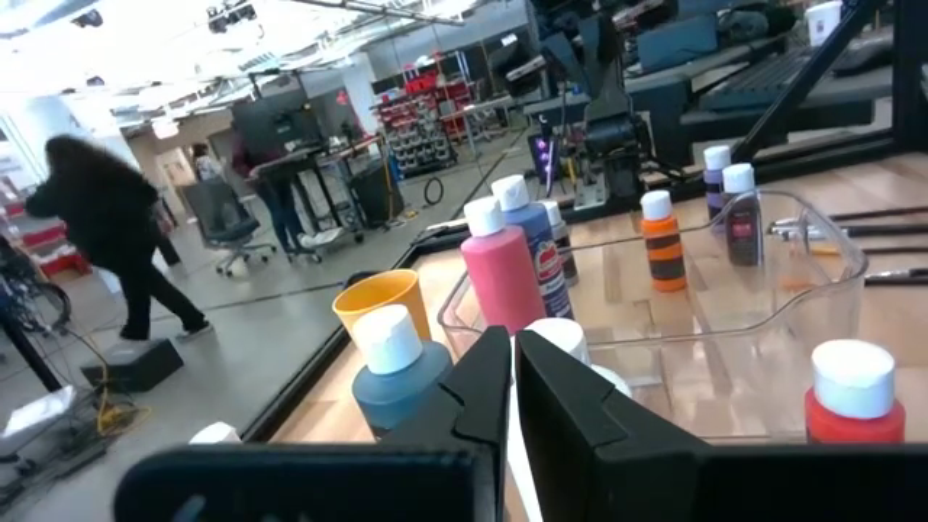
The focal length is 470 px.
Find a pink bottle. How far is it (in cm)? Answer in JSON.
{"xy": [498, 258], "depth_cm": 34.5}
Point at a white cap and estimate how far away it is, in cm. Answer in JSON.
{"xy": [856, 367], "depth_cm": 18.9}
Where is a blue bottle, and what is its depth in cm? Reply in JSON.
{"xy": [524, 212], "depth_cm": 39.8}
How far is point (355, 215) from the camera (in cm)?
374.2
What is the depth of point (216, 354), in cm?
246.5
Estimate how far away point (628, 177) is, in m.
0.72
